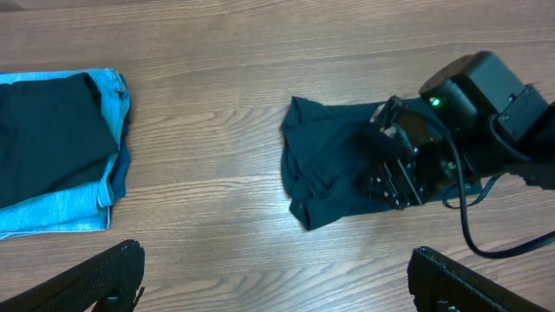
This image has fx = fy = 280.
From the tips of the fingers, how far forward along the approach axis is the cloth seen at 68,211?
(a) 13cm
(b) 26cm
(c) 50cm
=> b
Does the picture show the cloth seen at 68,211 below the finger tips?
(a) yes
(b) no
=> b
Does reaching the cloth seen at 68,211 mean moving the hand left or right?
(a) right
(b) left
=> b
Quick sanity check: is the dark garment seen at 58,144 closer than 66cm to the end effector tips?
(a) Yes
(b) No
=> a
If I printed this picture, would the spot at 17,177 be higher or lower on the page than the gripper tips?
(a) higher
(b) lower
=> a
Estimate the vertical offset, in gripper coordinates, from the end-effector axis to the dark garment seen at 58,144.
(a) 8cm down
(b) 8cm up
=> a
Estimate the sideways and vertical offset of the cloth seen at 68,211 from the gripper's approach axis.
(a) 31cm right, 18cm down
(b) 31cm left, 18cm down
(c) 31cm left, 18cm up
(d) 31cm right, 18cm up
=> b
